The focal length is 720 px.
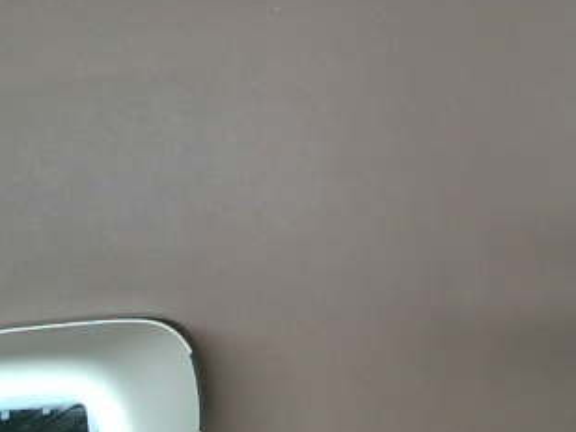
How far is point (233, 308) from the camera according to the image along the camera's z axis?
638 millimetres

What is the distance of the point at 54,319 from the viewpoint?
66.1 centimetres

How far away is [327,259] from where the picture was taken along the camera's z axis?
62.5 centimetres

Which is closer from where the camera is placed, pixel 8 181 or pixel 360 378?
pixel 360 378

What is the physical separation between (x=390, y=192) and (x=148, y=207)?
0.21 m

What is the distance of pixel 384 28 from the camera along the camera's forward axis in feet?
2.01

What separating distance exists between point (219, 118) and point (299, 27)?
0.343 ft

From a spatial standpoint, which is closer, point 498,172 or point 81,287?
point 498,172

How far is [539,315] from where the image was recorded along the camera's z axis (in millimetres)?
600

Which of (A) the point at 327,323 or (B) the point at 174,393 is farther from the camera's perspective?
(A) the point at 327,323

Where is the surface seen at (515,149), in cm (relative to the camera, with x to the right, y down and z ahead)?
(19.4, -5.6, 60.0)

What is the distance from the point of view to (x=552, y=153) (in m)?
0.59

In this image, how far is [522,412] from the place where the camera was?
1.981ft

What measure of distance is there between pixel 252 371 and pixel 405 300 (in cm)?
14.7

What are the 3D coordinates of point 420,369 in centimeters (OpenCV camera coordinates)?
(11.5, 13.3, 61.6)

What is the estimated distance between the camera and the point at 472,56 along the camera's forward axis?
1.979 feet

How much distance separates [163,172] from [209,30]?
12.9 centimetres

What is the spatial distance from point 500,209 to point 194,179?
0.869 feet

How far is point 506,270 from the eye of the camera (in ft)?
1.98

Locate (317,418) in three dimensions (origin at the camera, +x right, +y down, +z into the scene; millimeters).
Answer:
(27, 177, 630)

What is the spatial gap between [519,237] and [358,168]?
149 mm

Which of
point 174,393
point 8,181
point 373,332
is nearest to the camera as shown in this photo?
point 174,393

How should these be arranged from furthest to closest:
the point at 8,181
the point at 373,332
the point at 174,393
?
the point at 8,181 → the point at 373,332 → the point at 174,393
